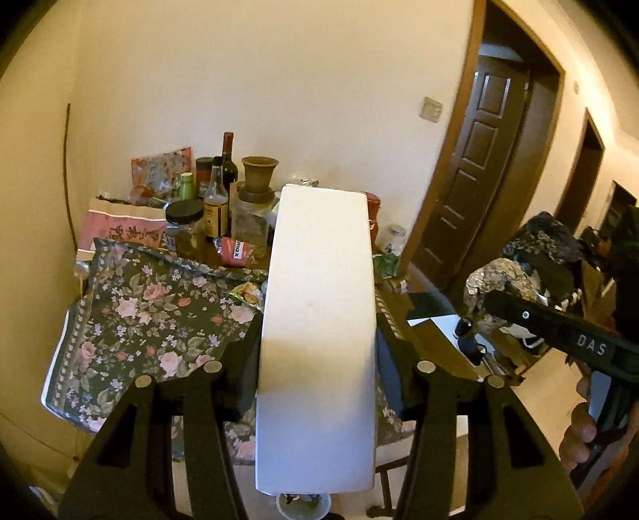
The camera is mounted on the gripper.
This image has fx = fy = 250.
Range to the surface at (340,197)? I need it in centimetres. 12.9 cm
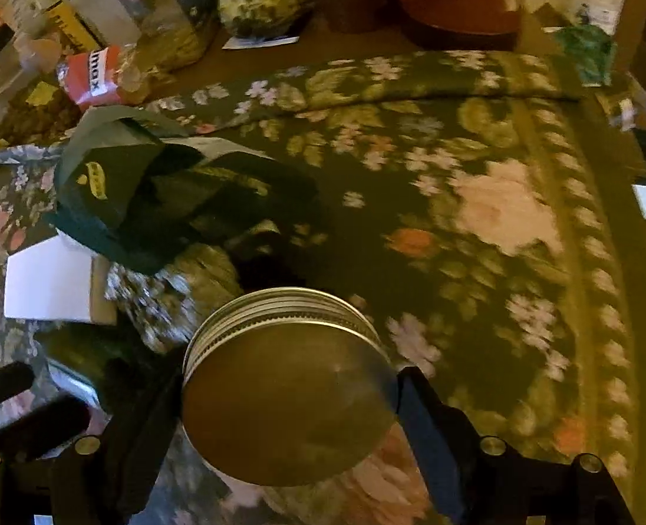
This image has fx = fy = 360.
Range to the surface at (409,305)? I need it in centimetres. 16.1 cm
